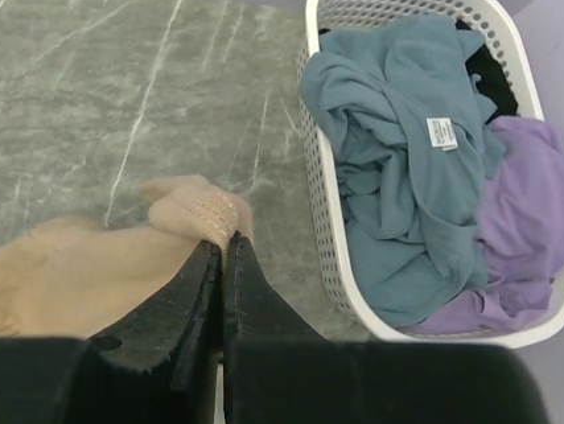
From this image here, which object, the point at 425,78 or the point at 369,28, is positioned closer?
the point at 425,78

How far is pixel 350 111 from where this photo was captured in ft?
1.310

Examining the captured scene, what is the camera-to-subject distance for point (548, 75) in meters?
0.540

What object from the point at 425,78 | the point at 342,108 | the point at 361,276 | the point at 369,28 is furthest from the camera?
the point at 369,28

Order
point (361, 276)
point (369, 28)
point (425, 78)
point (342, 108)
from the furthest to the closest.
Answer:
point (369, 28), point (425, 78), point (361, 276), point (342, 108)

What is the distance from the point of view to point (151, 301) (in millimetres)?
96

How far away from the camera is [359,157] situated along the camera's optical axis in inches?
17.19

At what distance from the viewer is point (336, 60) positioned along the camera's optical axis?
1.323 ft

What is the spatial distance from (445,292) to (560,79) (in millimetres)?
265

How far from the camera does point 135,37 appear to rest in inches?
18.65

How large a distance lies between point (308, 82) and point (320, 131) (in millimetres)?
40

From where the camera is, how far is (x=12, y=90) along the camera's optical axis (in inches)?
16.58

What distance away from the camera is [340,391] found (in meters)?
0.033

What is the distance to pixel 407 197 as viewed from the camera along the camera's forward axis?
1.336 ft

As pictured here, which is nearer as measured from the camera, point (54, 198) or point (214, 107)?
point (54, 198)

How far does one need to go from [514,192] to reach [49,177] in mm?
394

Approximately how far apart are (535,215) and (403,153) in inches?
5.23

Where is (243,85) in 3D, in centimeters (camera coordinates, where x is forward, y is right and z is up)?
(50.4, -3.8, 12.5)

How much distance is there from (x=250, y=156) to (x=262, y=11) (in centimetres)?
16.4

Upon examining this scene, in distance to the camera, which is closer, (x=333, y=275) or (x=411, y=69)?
(x=333, y=275)

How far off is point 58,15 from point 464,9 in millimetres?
405

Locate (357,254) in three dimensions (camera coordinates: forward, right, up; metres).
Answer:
(0.427, 0.060, -0.033)

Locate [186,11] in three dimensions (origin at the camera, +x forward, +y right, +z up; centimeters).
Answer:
(50.1, -9.5, 20.0)
